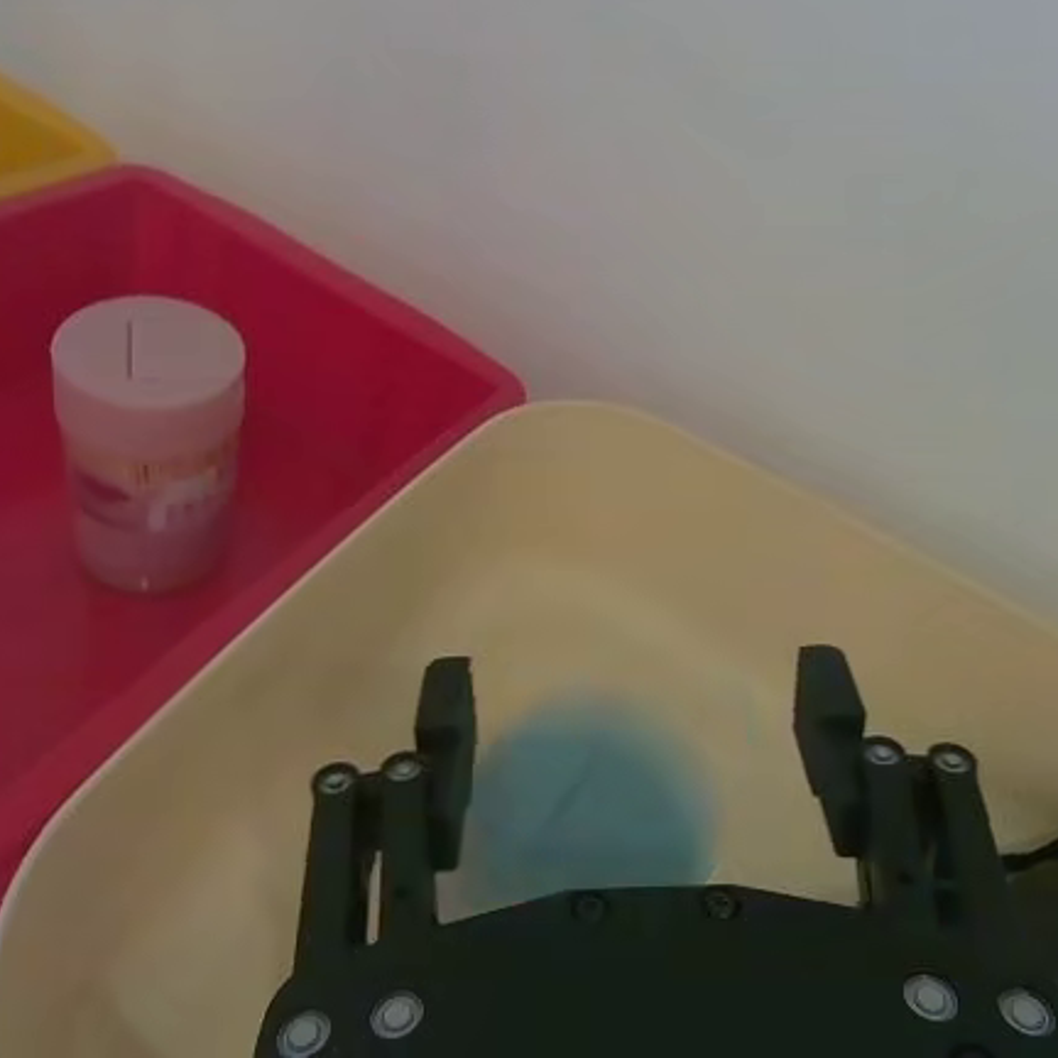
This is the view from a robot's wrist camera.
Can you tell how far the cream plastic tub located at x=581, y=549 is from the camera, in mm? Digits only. 340
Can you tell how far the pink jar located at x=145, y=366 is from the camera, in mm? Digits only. 253
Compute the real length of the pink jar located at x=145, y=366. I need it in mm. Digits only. 87
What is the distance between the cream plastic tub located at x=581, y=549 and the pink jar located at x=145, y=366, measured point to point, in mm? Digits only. 154
